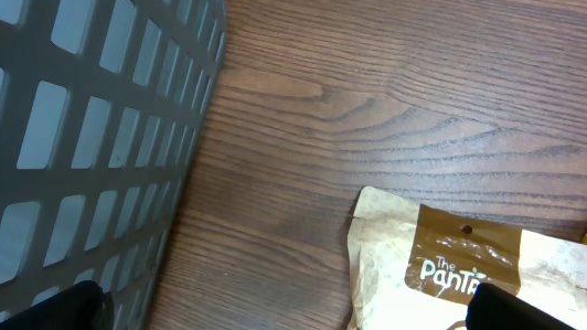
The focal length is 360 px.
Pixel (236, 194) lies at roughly 11.3 inches from the camera.
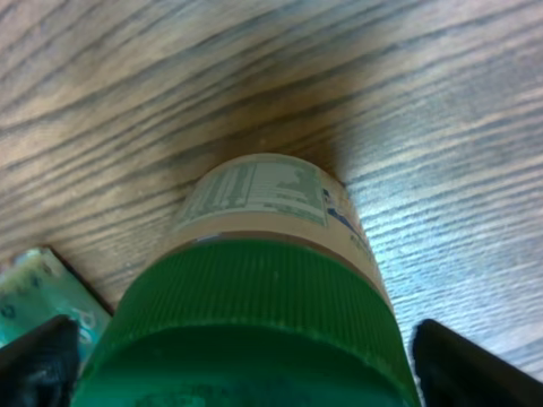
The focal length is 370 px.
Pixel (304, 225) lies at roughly 3.1 inches from the camera.
